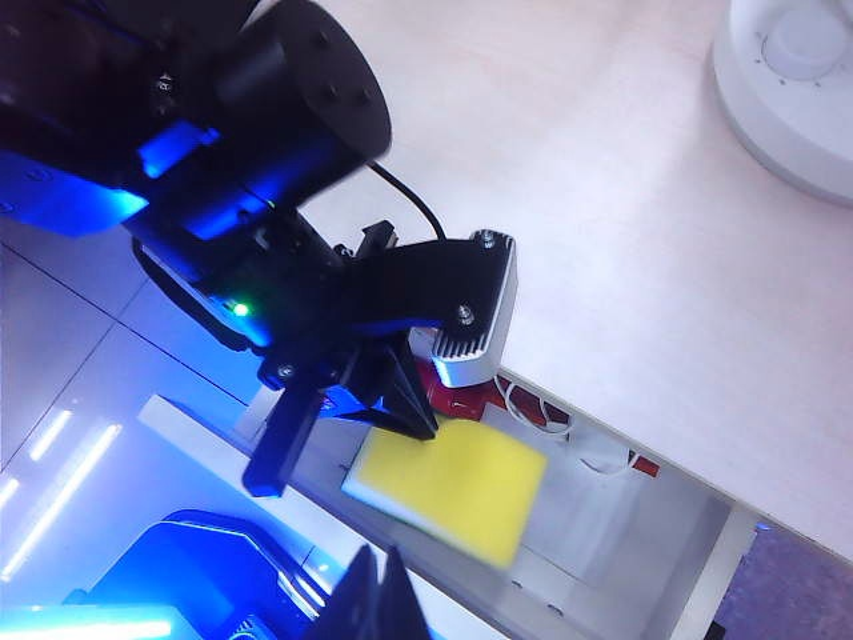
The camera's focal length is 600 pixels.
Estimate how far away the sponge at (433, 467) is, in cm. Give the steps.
True size ≈ 10.7 cm
Endpoints: (367, 434), (530, 516)
Size in pixels = √((530 − 367)² + (516 − 434)²) = 182 px
Depth = focal length × true size ÷ size in pixels = 600 × 10.7 ÷ 182 = 35.3 cm
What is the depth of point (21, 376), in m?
1.228
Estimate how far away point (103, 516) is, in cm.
111.4
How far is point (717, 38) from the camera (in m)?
0.390
